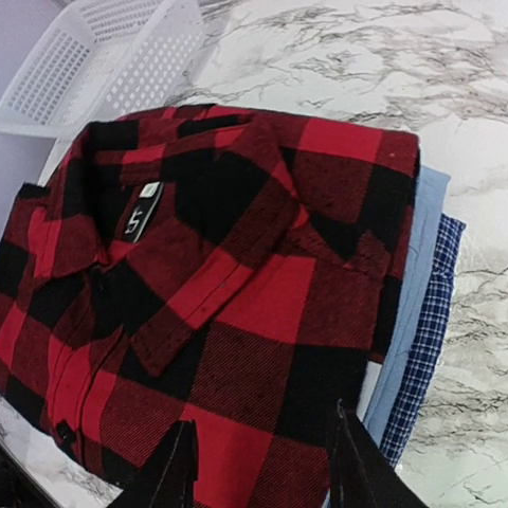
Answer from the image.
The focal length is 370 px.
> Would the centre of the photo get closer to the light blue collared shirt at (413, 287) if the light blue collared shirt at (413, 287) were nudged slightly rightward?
no
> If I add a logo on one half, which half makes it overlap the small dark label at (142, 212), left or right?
left
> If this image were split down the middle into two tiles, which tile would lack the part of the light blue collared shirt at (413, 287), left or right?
left
